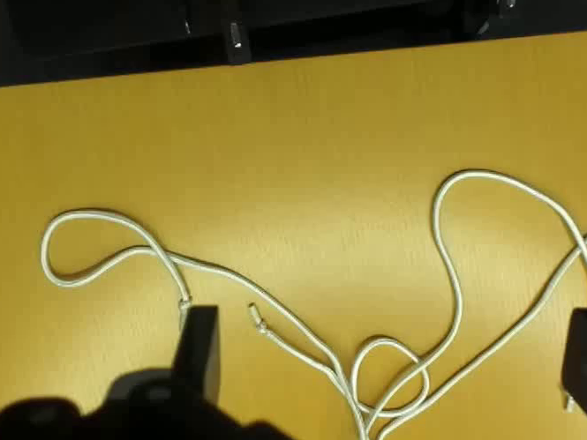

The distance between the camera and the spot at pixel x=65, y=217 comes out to 58.3 cm.
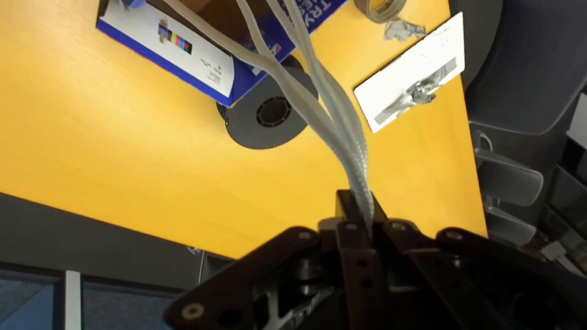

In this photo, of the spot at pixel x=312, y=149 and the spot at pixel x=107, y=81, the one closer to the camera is the spot at pixel x=107, y=81.
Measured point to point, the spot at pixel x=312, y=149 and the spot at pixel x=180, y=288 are 284.6 cm apart.
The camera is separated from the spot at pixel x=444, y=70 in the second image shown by 94.1 cm.
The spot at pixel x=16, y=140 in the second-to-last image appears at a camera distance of 57.4 cm.
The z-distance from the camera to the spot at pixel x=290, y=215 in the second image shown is 116.7 cm.
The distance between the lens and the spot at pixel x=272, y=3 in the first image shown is 56.4 cm.
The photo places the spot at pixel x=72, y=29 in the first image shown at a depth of 56.2 cm.
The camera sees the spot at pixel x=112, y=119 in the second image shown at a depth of 63.0 cm.
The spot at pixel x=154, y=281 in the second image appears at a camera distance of 295.8 cm.
